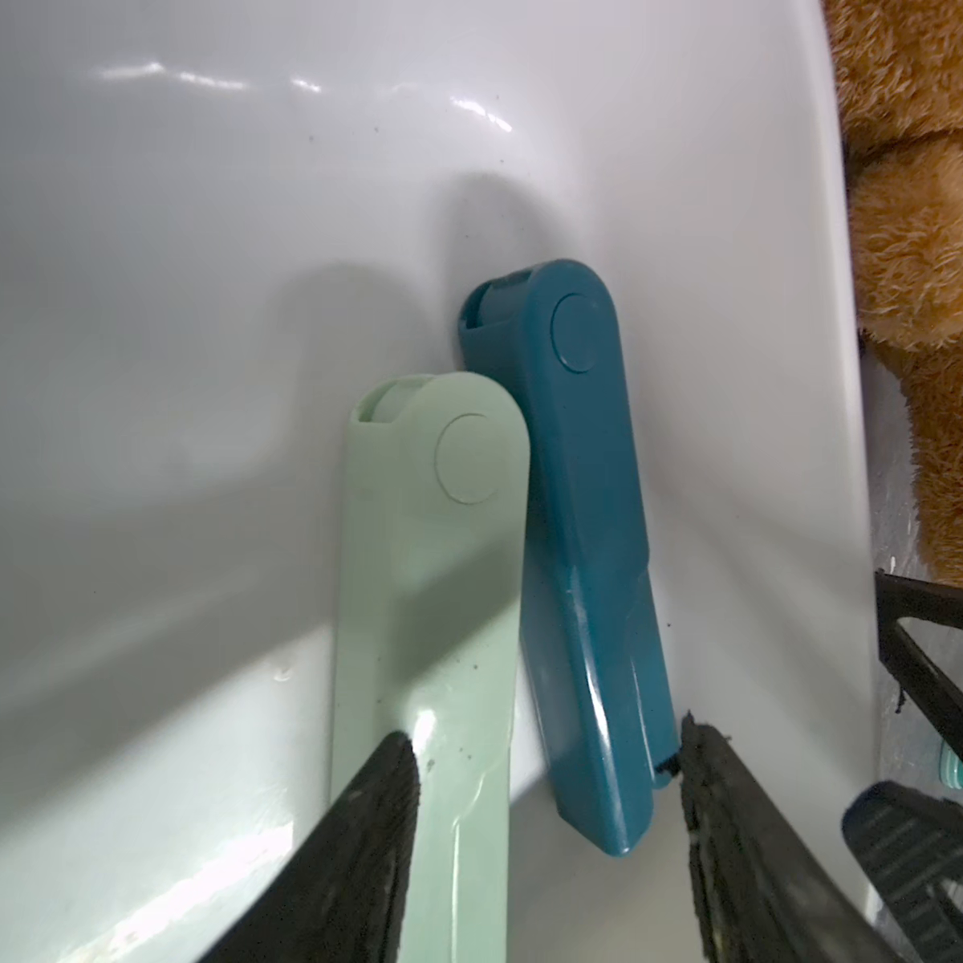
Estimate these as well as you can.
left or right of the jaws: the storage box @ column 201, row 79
Left

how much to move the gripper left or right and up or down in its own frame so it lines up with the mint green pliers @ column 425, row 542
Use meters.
Left 0.022 meters, up 0.034 meters

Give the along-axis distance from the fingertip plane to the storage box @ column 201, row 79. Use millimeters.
42 millimeters

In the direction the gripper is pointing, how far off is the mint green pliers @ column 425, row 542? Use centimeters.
1.6 centimeters

